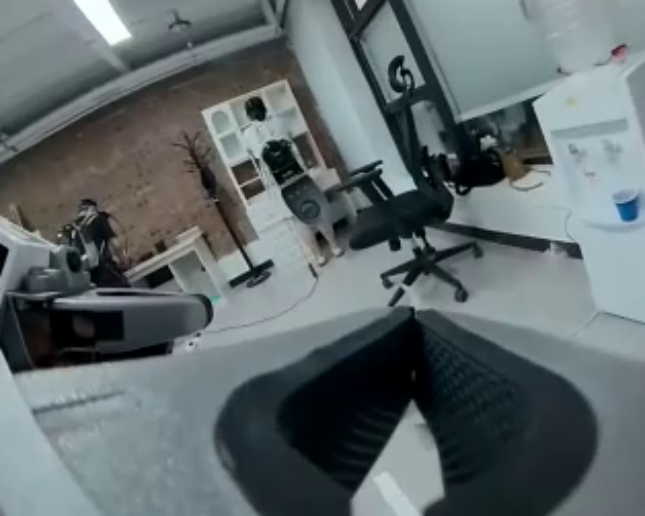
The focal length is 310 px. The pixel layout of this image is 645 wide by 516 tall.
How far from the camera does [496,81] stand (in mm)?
1335

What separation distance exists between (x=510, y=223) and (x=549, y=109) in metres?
0.987

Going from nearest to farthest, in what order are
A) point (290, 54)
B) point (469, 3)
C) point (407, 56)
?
point (469, 3)
point (407, 56)
point (290, 54)

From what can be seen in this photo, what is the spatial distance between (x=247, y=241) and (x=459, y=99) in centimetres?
267.6

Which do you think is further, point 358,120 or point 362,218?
point 358,120

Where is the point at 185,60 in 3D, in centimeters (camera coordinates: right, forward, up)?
(-159.3, 291.1, 196.3)

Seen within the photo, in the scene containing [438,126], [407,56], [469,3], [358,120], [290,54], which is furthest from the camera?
[290,54]

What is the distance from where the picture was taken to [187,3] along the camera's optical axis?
2294 mm

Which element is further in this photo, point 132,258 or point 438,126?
point 132,258

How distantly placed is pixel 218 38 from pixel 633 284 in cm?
402.3

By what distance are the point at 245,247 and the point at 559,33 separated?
3458 millimetres

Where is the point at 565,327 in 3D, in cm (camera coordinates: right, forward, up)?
(85.6, 95.5, -31.8)

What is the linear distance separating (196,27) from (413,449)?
388.8 centimetres

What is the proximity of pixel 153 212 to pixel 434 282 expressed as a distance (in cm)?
307.5

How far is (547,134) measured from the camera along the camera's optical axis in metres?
0.677

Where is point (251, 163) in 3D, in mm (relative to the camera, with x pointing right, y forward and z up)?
(-791, 3316, 974)

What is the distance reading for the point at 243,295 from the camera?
3.404 m

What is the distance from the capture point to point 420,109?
7.270ft

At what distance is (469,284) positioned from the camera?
1.546 m

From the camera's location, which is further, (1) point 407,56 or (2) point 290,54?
(2) point 290,54

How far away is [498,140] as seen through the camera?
1681 mm

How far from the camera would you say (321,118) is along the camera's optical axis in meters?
3.420

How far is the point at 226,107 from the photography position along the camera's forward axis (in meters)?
3.109
